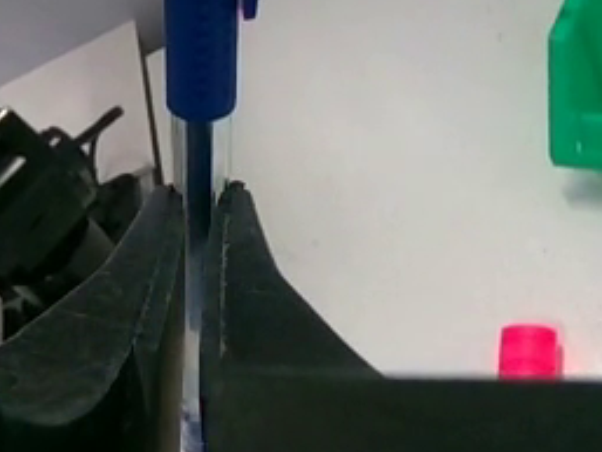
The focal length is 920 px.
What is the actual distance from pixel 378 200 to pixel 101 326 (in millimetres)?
465

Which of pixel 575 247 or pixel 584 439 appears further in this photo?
pixel 575 247

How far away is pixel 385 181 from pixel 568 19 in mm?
149

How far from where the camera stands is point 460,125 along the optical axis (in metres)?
0.558

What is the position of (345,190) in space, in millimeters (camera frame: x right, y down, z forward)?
(26, -22, 565)

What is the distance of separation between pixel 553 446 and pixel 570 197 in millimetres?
480

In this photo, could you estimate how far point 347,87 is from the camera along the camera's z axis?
0.622m

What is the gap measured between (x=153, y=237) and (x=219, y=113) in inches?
1.13

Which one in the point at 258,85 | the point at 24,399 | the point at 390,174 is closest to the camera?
the point at 24,399

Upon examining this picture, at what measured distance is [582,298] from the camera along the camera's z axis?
1.502ft

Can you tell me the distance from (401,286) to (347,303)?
31 millimetres

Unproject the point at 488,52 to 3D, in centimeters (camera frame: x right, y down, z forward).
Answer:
(11.9, -11.1, 58.8)

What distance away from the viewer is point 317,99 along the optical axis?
2.059 feet

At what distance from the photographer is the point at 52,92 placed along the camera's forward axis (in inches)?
30.01

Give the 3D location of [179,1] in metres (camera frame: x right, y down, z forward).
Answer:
(-0.017, -0.031, 0.122)

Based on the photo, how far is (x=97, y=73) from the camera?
753mm

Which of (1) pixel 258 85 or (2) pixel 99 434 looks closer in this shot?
(2) pixel 99 434

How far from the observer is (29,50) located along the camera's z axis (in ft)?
2.561

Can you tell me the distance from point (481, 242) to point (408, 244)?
0.041m

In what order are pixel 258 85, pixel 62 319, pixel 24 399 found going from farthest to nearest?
pixel 258 85
pixel 62 319
pixel 24 399

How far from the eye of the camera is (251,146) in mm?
626

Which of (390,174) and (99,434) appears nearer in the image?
(99,434)

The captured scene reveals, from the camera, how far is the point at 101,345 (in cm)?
8.4
